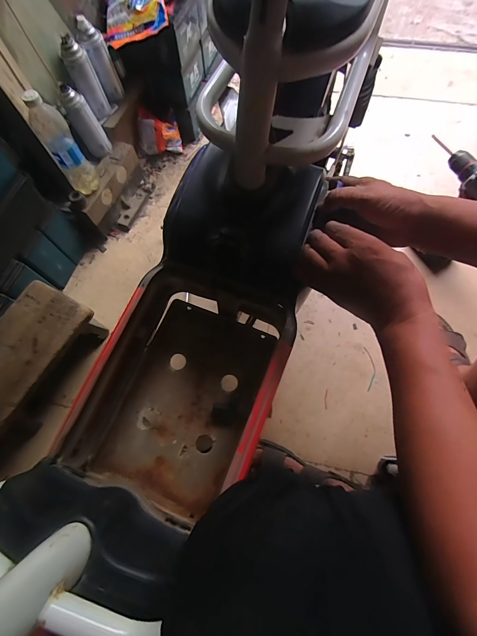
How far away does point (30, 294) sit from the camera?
0.656 m

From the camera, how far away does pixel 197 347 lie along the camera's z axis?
569mm

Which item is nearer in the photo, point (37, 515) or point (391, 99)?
point (37, 515)

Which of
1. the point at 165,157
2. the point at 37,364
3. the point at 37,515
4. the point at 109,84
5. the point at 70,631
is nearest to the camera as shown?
the point at 70,631

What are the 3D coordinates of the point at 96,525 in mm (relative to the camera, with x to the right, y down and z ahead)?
(-138, 202, 293)

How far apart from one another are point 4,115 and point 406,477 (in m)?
0.920

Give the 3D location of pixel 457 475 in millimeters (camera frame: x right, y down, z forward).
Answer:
(167, 120, 230)

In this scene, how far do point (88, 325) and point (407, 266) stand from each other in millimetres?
631

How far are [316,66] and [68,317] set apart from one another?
0.605 metres

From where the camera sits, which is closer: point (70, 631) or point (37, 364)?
point (70, 631)

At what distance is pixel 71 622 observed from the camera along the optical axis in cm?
22.3

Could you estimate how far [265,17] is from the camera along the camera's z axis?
9.93 inches

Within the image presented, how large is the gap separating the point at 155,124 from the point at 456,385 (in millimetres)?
1011

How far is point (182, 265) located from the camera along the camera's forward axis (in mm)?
452

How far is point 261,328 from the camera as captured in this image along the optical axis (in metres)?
0.545

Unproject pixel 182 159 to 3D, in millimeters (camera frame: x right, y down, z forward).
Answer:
(-179, -511, 972)

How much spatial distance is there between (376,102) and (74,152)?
1.014 meters

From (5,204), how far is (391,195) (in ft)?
2.287

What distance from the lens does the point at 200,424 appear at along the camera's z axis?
523 mm

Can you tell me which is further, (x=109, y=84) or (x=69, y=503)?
(x=109, y=84)

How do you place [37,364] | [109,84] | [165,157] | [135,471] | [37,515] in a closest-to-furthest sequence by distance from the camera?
[37,515]
[135,471]
[37,364]
[109,84]
[165,157]

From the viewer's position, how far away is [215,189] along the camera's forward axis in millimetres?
417

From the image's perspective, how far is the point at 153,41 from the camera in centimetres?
76.1
